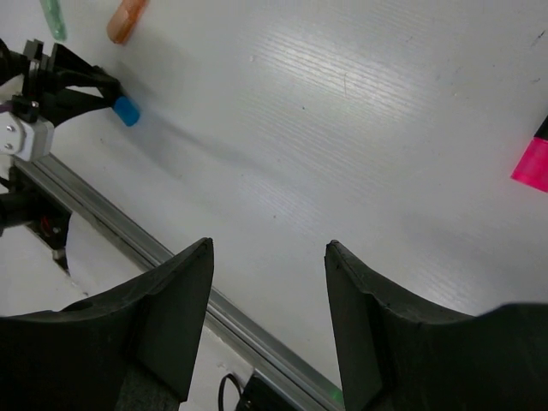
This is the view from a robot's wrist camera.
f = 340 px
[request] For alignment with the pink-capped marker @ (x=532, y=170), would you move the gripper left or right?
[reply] right
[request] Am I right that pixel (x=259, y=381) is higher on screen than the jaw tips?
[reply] no
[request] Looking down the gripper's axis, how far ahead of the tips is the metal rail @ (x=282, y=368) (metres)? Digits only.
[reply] 0.028
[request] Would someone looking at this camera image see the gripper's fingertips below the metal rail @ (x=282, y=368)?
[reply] no
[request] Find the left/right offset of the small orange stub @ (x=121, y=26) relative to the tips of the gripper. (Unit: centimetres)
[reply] left: 19.9
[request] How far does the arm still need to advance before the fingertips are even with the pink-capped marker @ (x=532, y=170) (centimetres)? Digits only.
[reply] 9.0
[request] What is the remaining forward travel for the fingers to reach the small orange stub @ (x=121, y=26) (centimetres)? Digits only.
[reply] 35.7
